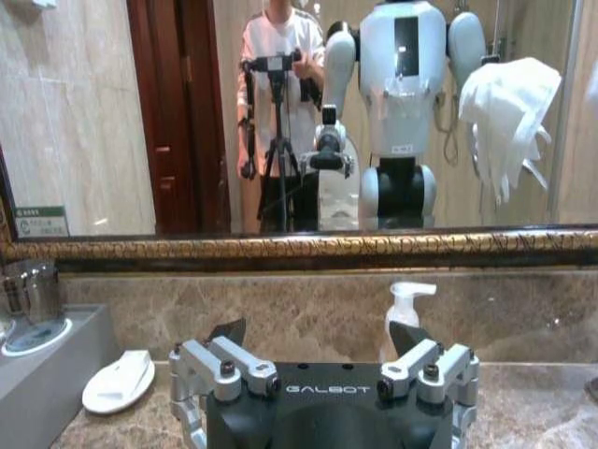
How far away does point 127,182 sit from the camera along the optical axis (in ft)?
2.909

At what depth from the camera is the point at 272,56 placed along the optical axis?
129.9cm

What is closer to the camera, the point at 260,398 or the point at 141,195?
the point at 260,398

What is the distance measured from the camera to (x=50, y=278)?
1.392 ft

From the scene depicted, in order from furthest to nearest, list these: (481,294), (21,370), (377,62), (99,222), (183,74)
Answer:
(183,74)
(377,62)
(99,222)
(481,294)
(21,370)

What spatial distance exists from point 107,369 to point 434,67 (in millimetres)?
997

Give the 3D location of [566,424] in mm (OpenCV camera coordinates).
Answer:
(315, 175, 360)

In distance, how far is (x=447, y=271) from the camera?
0.428m

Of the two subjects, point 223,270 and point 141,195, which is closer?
point 223,270

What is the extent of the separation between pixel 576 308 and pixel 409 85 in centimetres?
63.6

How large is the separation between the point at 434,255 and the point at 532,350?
17.9 cm

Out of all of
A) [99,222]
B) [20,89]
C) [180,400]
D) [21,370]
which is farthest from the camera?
[99,222]

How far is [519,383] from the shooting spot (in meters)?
0.414

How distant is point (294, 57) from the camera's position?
128.3 centimetres

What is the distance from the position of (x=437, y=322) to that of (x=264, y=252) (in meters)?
0.263

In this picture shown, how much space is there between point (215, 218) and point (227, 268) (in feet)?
4.381

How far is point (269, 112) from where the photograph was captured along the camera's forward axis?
137.0cm

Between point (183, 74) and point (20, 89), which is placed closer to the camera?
point (20, 89)

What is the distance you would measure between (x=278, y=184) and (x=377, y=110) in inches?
24.28

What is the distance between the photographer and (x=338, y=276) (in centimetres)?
44.2

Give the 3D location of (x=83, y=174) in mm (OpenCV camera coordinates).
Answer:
(-529, -97, 737)

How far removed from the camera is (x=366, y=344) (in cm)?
45.6

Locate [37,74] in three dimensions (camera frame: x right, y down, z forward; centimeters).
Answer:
(-54.9, -23.9, 63.4)
